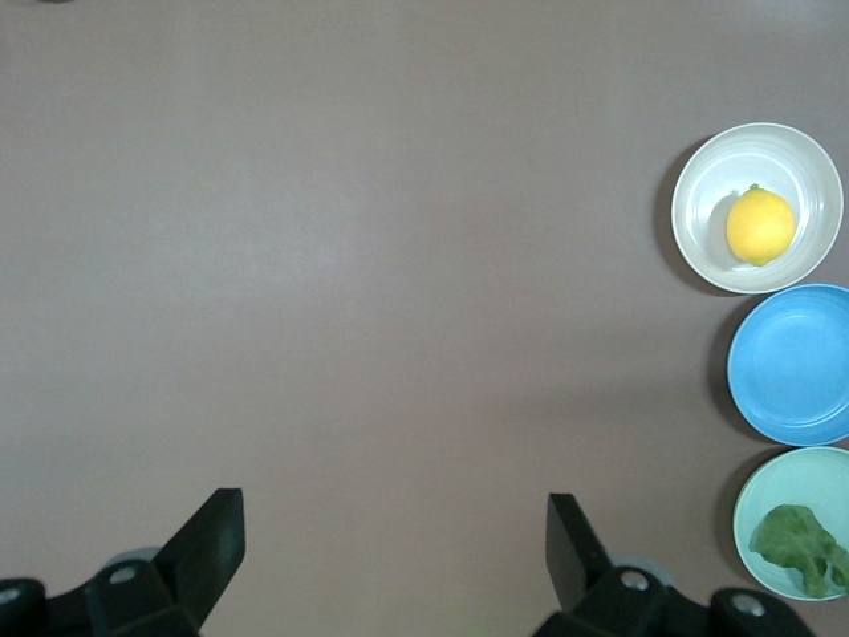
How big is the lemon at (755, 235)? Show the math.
True size ~ 8.2 cm
Edge pixels: (743, 260), (777, 194)
Apparent size = sqrt((777 - 743)**2 + (260 - 194)**2) = 74 px
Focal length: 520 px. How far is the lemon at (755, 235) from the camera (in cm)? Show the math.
Depth = focal length * true size / apparent size = 520 * 8.2 / 74 = 57.6 cm
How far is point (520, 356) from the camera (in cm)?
64.9
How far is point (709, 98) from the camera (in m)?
0.616
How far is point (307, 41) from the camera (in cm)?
61.8
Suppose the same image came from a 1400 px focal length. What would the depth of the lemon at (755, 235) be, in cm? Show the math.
Depth = focal length * true size / apparent size = 1400 * 8.2 / 74 = 155.1 cm
